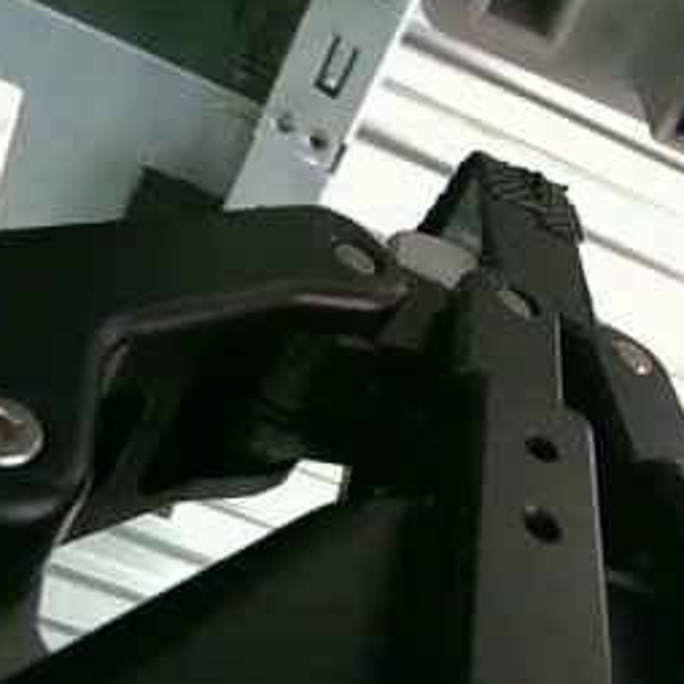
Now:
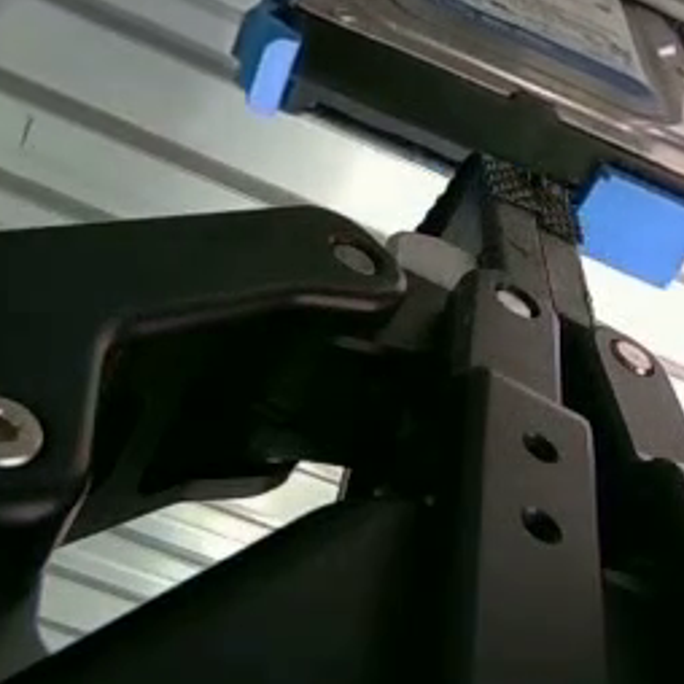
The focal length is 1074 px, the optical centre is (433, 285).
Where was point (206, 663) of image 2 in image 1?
on the gripper
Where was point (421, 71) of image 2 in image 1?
out of view
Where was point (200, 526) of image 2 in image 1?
hidden
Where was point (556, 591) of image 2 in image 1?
on the gripper
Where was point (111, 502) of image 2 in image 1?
on the gripper
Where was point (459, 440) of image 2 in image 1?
on the gripper
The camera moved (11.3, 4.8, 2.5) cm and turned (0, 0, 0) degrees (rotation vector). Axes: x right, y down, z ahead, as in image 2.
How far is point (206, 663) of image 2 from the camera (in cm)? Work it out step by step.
In image 1: it moves with the camera, so can't triangulate
Depth by eye ≈ 6.7 cm
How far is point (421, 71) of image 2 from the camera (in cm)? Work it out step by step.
In image 1: out of view, so can't triangulate
Depth by eye ≈ 20.9 cm
